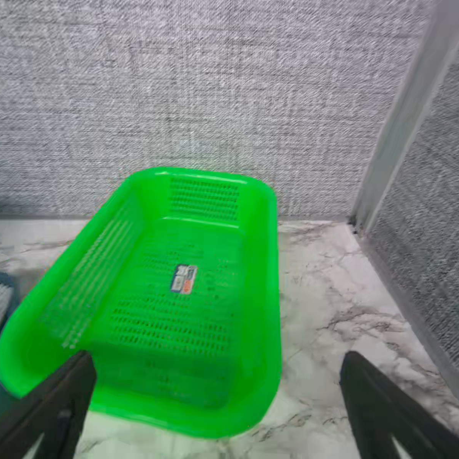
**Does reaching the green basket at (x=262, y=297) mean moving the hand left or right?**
Right.

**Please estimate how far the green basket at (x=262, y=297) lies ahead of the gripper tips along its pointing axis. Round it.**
Roughly 7 inches.

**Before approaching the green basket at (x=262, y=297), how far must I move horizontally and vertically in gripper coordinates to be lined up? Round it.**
Right: 2 inches and down: 5 inches.

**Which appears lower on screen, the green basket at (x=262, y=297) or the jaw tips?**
The jaw tips.

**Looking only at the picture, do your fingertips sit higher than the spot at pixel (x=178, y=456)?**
Yes.

